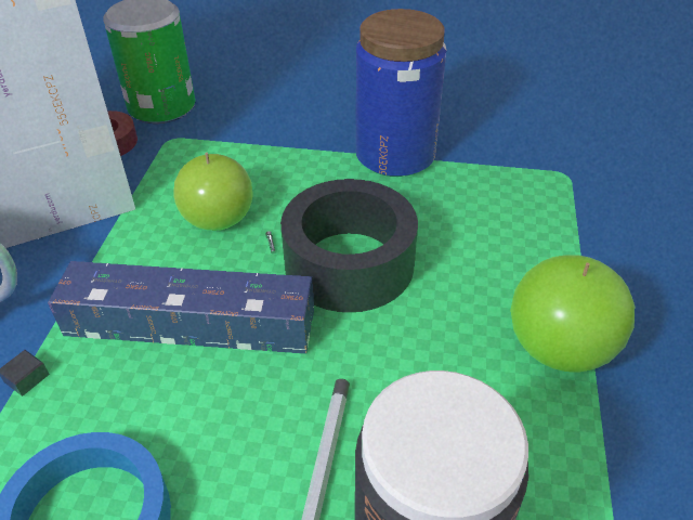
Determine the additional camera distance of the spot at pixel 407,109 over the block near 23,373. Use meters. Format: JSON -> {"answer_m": 0.125}
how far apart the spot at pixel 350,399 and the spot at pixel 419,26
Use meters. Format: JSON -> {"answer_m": 0.324}
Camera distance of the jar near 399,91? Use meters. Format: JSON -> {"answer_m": 0.590}
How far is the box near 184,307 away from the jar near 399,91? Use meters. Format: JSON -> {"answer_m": 0.261}
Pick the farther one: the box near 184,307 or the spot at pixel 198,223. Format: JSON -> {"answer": "spot at pixel 198,223"}
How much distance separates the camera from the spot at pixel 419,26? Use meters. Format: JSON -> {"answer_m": 0.590}
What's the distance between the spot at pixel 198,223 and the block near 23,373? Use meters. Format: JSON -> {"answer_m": 0.181}
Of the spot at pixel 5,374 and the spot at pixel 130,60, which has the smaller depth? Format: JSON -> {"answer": "spot at pixel 5,374"}
